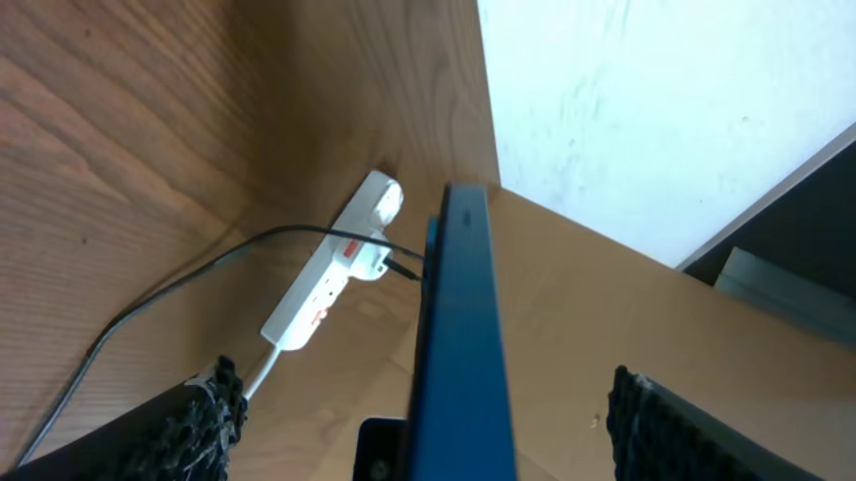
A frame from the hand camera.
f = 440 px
To center on the white adapter block, the arm must translate left.
To be level with the white adapter block, the gripper must still advance 0.298 metres.
